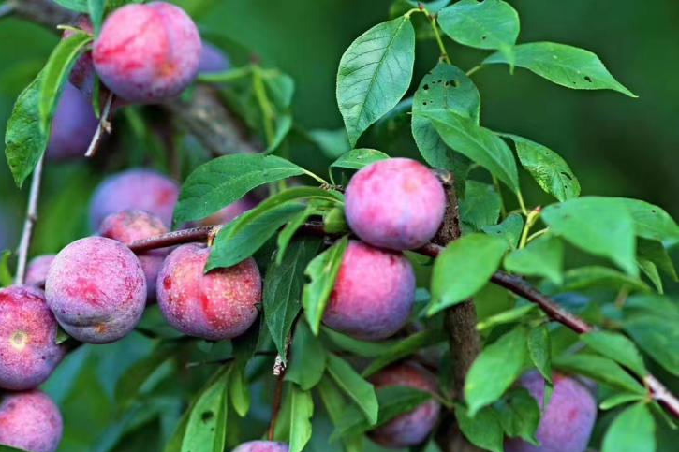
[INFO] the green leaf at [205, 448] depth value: 653 mm.
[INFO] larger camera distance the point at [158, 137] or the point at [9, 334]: The point at [158, 137].
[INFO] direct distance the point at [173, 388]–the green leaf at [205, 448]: 107 mm.
